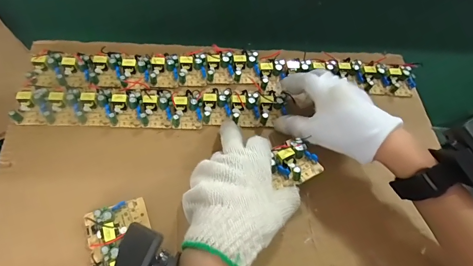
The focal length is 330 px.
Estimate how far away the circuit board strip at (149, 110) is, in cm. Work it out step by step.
Endpoints: (11, 110), (288, 110)
Real span ≈ 32.6 cm
Span in the image = 288 − 11 = 277 px
Distance = focal length × real span ÷ span in the image = 330 × 32.6 ÷ 277 = 38.8 cm
